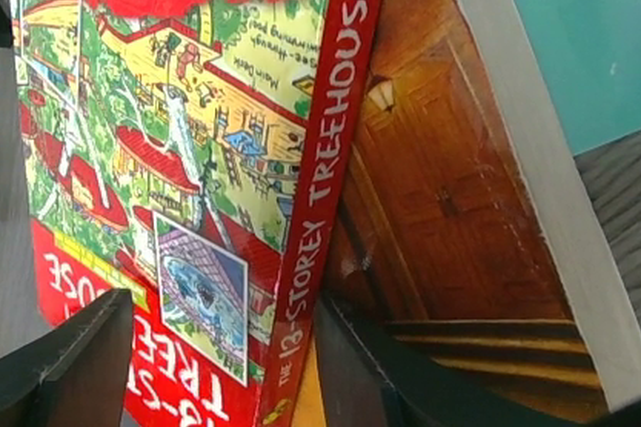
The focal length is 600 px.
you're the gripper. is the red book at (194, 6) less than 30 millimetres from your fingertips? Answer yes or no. No.
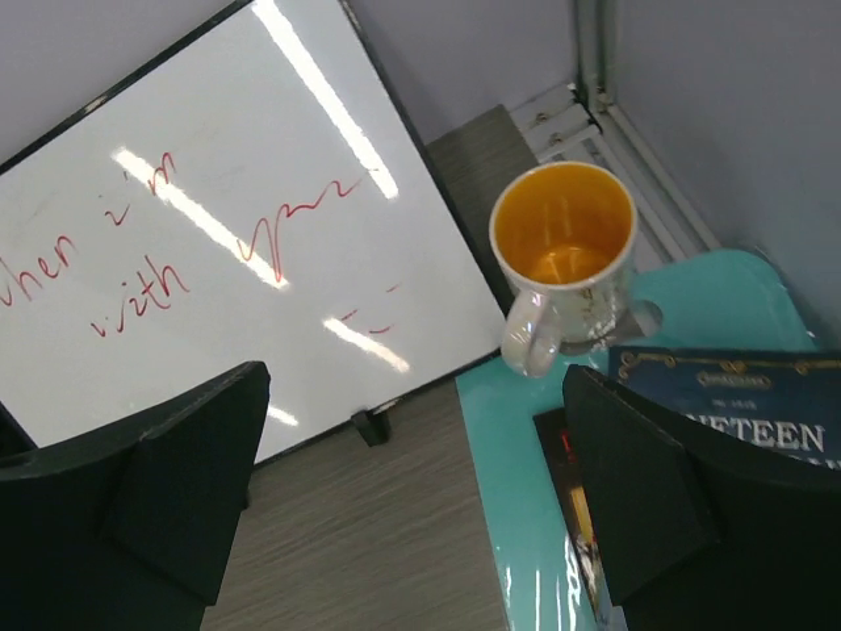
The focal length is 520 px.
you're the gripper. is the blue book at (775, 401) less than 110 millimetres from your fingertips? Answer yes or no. No.
